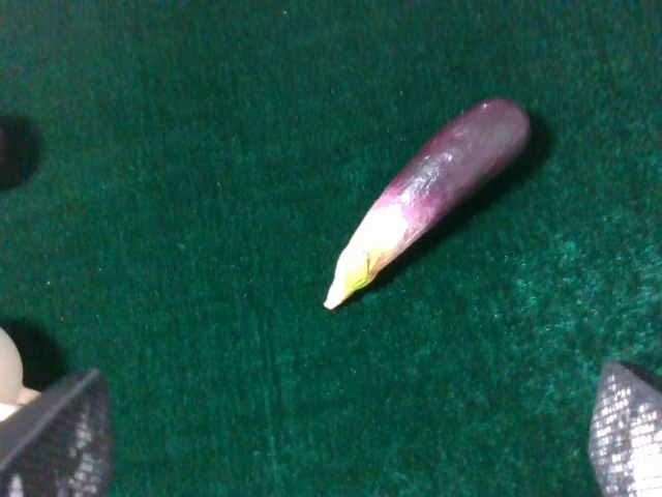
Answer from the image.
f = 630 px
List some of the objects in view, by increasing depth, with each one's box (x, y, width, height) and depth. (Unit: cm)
- purple eggplant: [324, 98, 207, 212], 38.3 cm
- dark purple object: [375, 98, 155, 137], 38.4 cm
- white round object: [0, 328, 23, 77], 42.3 cm

